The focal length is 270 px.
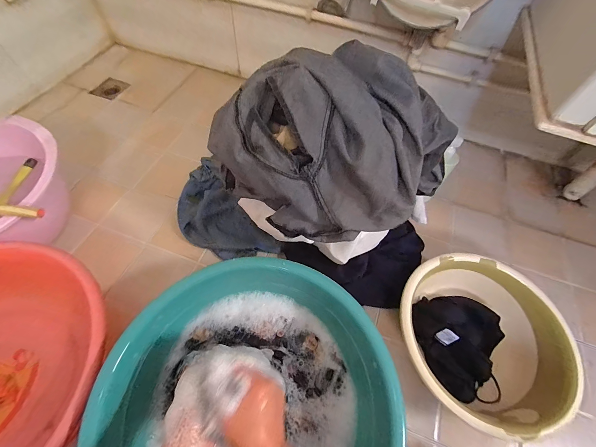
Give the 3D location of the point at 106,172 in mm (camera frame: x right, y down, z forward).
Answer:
(-555, -148, 794)

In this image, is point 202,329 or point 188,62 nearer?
point 202,329

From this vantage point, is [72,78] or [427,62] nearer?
[427,62]

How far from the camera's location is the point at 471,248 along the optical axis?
722 mm

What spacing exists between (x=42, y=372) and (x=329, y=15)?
1.099m

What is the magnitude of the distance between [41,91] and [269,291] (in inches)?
43.83

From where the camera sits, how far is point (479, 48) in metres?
0.745

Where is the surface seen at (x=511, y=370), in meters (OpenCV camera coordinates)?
(0.428, 0.296, 0.552)

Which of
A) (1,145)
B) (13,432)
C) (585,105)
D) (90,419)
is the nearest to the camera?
(90,419)

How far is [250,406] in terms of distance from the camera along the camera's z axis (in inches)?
12.33

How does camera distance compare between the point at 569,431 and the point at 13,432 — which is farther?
the point at 569,431

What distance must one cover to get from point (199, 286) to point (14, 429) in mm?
372

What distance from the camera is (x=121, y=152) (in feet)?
2.698

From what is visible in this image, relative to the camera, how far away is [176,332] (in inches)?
19.41

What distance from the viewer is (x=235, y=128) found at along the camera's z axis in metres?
0.434

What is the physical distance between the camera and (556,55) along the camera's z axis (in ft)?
1.879

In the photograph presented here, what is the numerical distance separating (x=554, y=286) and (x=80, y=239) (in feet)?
3.971

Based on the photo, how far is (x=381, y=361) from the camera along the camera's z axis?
422 millimetres

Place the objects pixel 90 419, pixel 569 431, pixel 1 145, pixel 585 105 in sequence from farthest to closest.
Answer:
pixel 1 145
pixel 569 431
pixel 585 105
pixel 90 419

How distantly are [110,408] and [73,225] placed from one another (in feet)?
1.688

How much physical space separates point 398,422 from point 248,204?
451mm

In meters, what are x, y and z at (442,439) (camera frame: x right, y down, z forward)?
(0.277, 0.413, 0.526)

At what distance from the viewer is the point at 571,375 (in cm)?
47.2
